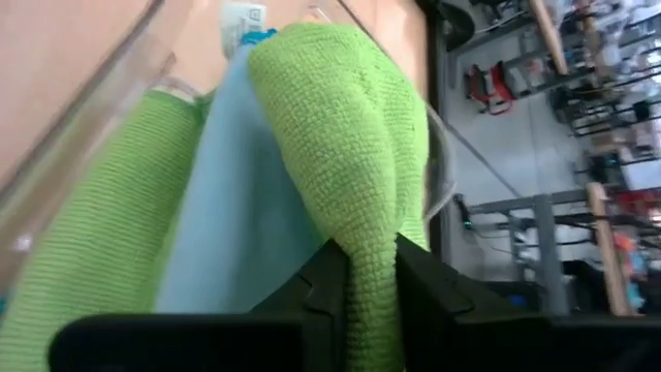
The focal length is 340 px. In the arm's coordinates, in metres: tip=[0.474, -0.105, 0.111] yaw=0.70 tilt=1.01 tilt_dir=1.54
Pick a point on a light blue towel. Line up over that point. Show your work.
Light blue towel: pixel (249, 238)
Spot straight below the gripper: (199, 266)
Gap right in the image ≈ -0.023 m (measured parallel to the ground, though from here the point appears right of the landing spot)
Gap up in the image ≈ 0.002 m
Image right, in the arm's axes = (cos(yaw), sin(yaw)) = (cos(0.70), sin(0.70)) = (0.765, 0.644)
Image up, in the arm's axes = (-sin(yaw), cos(yaw)) = (-0.644, 0.765)
Move = gap right * image right + gap up * image up = -0.023 * (0.765, 0.644) + 0.002 * (-0.644, 0.765) = (-0.019, -0.013) m
Goal = tip + move = (0.474, -0.105) + (-0.019, -0.013) = (0.455, -0.118) m
Length of the move = sqrt((-0.019)^2 + (-0.013)^2) = 0.023 m
Lined up already (within 0.02 m)? 0.023 >= 0.02, so no
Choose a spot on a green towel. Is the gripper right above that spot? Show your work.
Green towel: pixel (90, 273)
Spot straight below the gripper: (199, 266)
Gap right in the image ≈ -0.059 m
Gap up in the image ≈ -0.010 m
Image right, in the arm's axes = (cos(yaw), sin(yaw)) = (cos(0.70), sin(0.70)) = (0.765, 0.644)
Image up, in the arm's axes = (-sin(yaw), cos(yaw)) = (-0.644, 0.765)
Move = gap right * image right + gap up * image up = -0.059 * (0.765, 0.644) + (-0.010) * (-0.644, 0.765) = (-0.039, -0.046) m
Goal = tip + move = (0.474, -0.105) + (-0.039, -0.046) = (0.435, -0.151) m
Length of the move = sqrt((-0.039)^2 + (-0.046)^2) = 0.060 m
Lined up (within 0.02 m)? 0.060 >= 0.02, so no
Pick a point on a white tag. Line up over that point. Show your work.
White tag: pixel (251, 17)
Spot straight below the gripper: (199, 266)
Gap right in the image ≈ -0.029 m (measured parallel to the ground, though from here the point appears right of the landing spot)
Gap up in the image ≈ 0.098 m
Image right, in the arm's axes = (cos(yaw), sin(yaw)) = (cos(0.70), sin(0.70)) = (0.765, 0.644)
Image up, in the arm's axes = (-sin(yaw), cos(yaw)) = (-0.644, 0.765)
Move = gap right * image right + gap up * image up = -0.029 * (0.765, 0.644) + 0.098 * (-0.644, 0.765) = (-0.085, 0.056) m
Goal = tip + move = (0.474, -0.105) + (-0.085, 0.056) = (0.389, -0.049) m
Length of the move = sqrt((-0.085)^2 + 0.056^2) = 0.102 m
Lined up already (within 0.02 m)? 0.102 >= 0.02, so no
